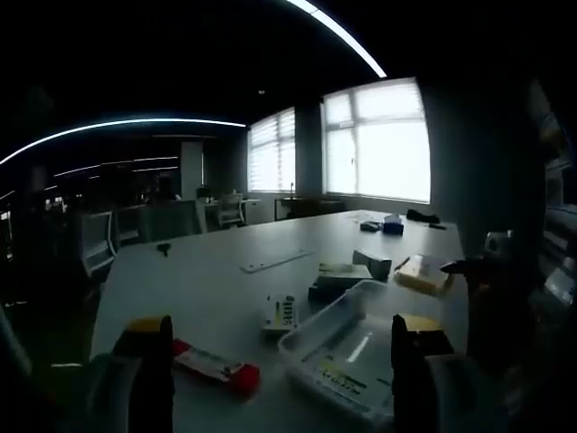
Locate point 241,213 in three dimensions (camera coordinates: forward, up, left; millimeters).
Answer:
(3727, 58, 931)

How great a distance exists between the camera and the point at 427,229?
112.7cm

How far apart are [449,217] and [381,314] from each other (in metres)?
2.219

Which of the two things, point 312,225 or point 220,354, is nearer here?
point 220,354

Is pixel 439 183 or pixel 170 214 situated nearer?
pixel 170 214

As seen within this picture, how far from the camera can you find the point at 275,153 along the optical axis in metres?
4.218

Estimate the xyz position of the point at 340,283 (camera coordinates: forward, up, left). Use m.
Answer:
(0.392, -0.145, -0.113)

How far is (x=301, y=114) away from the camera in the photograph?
342.5 centimetres

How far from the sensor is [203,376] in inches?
6.66

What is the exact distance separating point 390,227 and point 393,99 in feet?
7.149

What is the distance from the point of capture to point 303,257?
2.216ft

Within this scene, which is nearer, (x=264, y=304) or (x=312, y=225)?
(x=264, y=304)

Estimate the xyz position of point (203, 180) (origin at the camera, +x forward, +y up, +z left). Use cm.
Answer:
(566.9, 118.8, 268.4)

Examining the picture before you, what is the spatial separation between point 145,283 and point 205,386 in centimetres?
39.9

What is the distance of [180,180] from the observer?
5117 millimetres

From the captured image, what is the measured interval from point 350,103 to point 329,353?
3.283 meters

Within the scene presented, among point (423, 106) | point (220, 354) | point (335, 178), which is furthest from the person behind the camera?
point (335, 178)

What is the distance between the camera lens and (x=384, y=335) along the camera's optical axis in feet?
0.869

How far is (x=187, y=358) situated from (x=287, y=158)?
13.168 ft

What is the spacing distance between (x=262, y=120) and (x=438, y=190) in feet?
13.842

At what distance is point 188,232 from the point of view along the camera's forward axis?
1.262 meters

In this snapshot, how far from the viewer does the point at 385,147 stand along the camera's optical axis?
7.634 feet

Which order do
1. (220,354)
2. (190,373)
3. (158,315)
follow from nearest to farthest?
(190,373)
(220,354)
(158,315)
